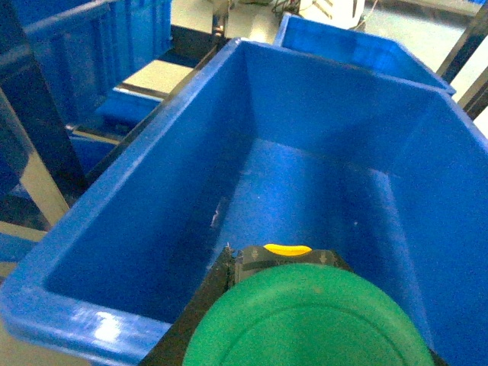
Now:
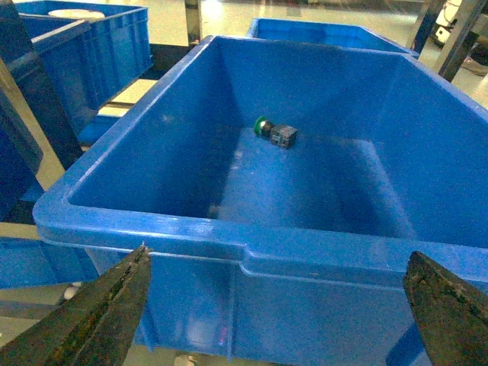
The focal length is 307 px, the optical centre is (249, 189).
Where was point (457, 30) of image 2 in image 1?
out of view
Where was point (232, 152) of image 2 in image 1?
[242, 168]
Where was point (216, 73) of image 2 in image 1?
[237, 80]
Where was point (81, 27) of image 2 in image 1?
[99, 6]
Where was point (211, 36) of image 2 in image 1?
[237, 40]
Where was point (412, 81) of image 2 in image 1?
[445, 126]
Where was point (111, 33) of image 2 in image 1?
[131, 12]
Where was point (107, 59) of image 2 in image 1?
[123, 41]
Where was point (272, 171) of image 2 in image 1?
[280, 195]
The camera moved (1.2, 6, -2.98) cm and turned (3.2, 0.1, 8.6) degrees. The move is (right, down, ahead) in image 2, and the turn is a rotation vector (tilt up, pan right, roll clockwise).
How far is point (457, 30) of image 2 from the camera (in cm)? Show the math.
Same point in image 1: out of view, so can't triangulate
Depth ≈ 79.4 cm
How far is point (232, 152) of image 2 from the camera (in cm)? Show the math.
Same point in image 1: (242, 168)
Lens distortion: small
With the camera's turn undone = (242, 168) rotated by (-3.2, -0.1, -8.6) degrees = (240, 186)
Disparity in y = 186 - 152 = 34 px
Pixels from centre = 186 - 189 = -3 px
Depth = (focal length × move down - pixels from centre × move ahead) / disparity = (307 × 6 - (-3) × (-2.98)) / 34 = (1842 - 8.94) / 34 = 1833.06 / 34 = 53.9 cm
